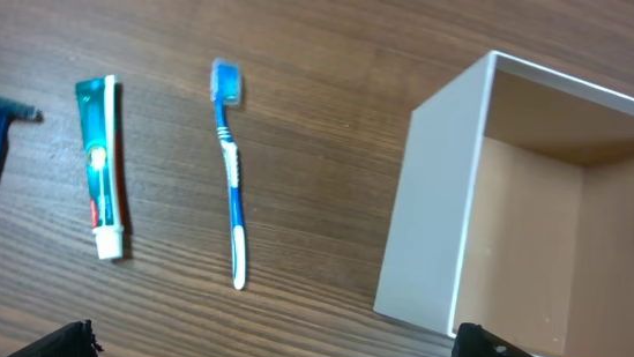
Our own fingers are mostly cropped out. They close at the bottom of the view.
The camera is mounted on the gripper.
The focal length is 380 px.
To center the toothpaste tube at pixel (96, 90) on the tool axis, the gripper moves 14 centimetres left and 3 centimetres up.
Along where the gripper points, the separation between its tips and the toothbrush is 26 centimetres.
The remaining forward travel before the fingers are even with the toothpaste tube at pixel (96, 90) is 23 centimetres.
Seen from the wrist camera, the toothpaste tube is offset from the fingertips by 14 centimetres left.
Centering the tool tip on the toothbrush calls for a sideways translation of 4 centimetres left.
